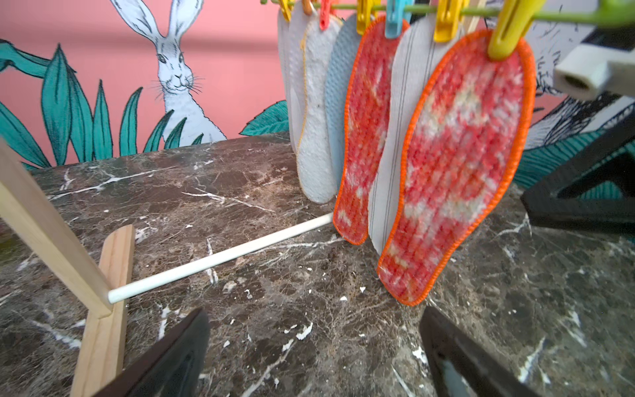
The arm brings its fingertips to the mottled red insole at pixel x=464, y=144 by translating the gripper 108 mm right, 45 mm up and 93 mm forward.
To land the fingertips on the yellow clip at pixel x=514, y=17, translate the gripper 112 mm right, 113 mm up and 87 mm forward.
